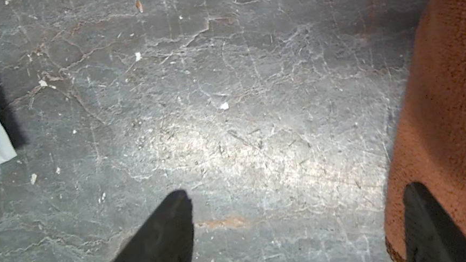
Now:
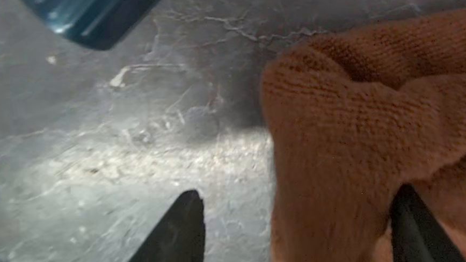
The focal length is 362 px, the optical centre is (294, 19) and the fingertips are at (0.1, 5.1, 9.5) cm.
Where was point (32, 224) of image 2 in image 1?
[243, 21]
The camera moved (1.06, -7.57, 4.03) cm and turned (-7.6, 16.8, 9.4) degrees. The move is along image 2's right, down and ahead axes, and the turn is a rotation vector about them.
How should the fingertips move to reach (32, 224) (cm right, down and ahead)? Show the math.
Match in image 1: (243, 21)
Lens distortion: small
Corrected for the turn = (243, 21) rotated by (7.6, -16.8, -9.4) degrees = (123, -11)
Shift in y = -11 − 224 = -235 px
Pixels from centre = -11 − 19 = -30 px
Depth = (focal length × move down − pixels from centre × move ahead) ÷ shift = (362 × (-7.57) − (-30) × 4.03) ÷ (-235) = (-2740.34 − (-120.9)) ÷ (-235) = -2619.44 ÷ (-235) = 11.1 cm
Right of the camera ≈ -8.1 cm
Down from the camera ≈ 5.9 cm
From the fingertips = (right, down, depth) − fingertips = (-8.1, 5.9, 11.1) − (0.1, 5.1, 9.5) = (-8.2, 0.8, 1.6) cm
Would closing now pinch that exact spot? no
